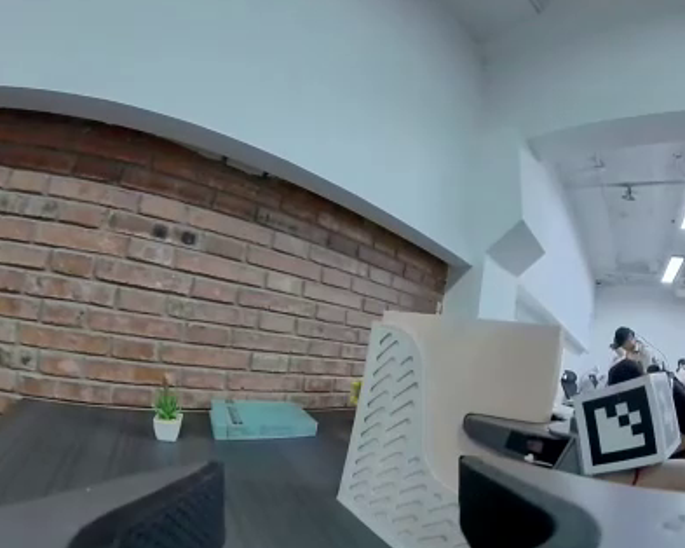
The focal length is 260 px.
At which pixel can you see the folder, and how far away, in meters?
(264, 416), 0.569 meters

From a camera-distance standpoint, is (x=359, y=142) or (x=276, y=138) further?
(x=359, y=142)

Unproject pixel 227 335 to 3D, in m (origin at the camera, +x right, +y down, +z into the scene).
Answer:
(-0.310, 0.156, 0.661)

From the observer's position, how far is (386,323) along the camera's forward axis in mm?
368

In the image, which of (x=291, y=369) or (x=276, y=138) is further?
(x=291, y=369)

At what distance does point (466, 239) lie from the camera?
1120mm

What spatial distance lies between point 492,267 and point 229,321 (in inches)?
44.03

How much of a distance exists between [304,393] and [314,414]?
77 mm

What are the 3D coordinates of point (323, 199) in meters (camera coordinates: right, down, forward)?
(-0.062, -0.242, 0.869)

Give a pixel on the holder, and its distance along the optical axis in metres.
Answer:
(412, 435), 0.277 metres

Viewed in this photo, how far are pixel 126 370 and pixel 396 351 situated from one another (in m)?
0.631

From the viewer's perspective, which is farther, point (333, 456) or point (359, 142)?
point (359, 142)

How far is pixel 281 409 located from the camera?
25.26 inches

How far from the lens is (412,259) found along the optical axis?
1.099m

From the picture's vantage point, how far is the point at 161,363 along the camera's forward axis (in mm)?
555

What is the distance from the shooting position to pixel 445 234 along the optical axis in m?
1.026

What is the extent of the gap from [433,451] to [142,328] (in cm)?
66.8

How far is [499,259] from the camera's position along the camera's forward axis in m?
1.156

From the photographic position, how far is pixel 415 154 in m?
0.955
